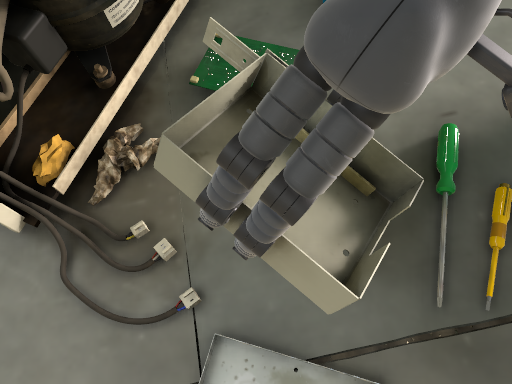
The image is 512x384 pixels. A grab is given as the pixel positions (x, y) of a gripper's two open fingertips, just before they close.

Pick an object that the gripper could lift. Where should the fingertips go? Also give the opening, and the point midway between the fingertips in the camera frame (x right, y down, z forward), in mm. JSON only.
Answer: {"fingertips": [[429, 209], [456, 213]], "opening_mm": 28, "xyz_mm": [203, 21, 459]}

